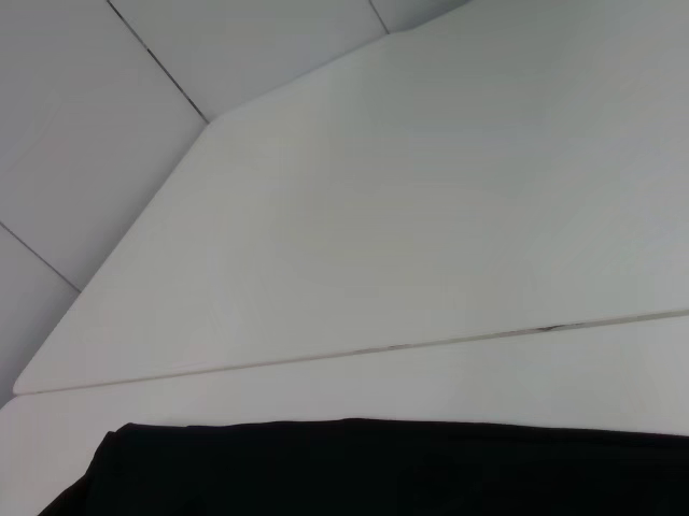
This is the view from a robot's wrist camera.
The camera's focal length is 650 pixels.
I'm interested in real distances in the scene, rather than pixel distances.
Measured point to point, the spot at pixel [193, 188] and the spot at pixel [128, 338] are 30.7 centimetres apart.
The depth of the spot at pixel [97, 281] is 91.5 centimetres.
Seen from the camera, the spot at pixel [270, 228] lies at a depth of 71.3 centimetres.
The spot at pixel [375, 315] appears at a camera distance of 49.6 centimetres.
The scene depth at the spot at pixel [637, 69] is 53.1 centimetres.
